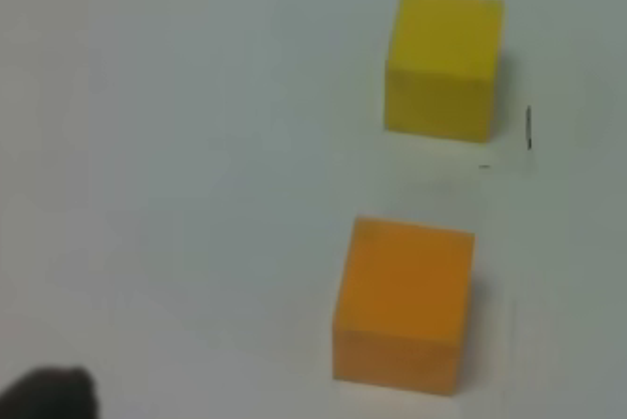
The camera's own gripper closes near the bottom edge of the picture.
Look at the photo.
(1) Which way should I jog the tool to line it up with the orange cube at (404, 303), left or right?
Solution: Left, I think.
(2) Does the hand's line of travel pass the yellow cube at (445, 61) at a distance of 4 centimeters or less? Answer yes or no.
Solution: no
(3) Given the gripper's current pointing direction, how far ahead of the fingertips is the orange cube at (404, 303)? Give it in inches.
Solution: About 8.4 inches, forward only.
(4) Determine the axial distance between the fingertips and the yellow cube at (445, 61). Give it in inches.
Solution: About 11.8 inches along the axis.
